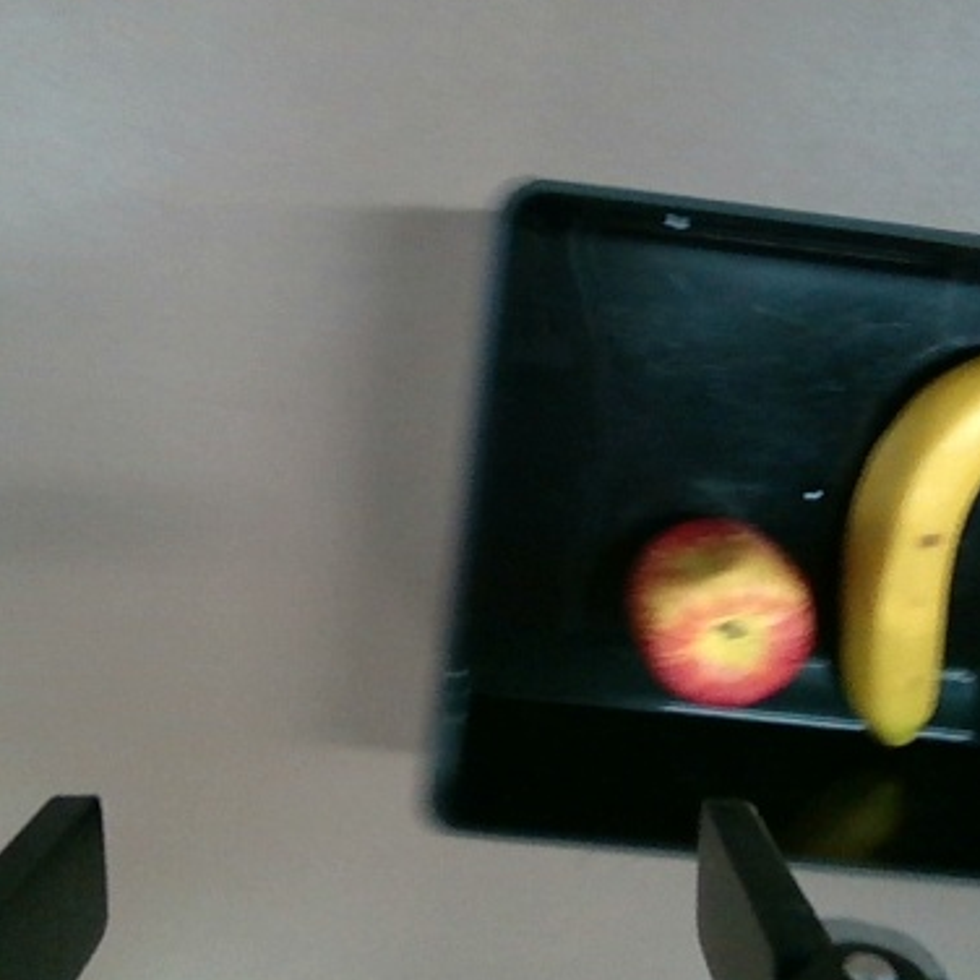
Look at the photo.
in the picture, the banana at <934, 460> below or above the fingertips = above
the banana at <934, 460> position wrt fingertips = 20.2 cm right, 4.5 cm up, 25.3 cm forward
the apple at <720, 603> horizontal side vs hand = right
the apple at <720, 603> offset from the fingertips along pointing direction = 22.8 cm
